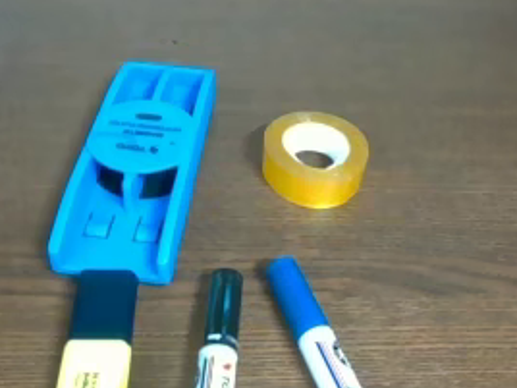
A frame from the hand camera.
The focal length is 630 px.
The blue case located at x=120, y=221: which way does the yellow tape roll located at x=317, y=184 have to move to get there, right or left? left
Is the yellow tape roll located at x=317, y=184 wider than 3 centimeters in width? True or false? true
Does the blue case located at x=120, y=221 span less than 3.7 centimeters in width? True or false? false
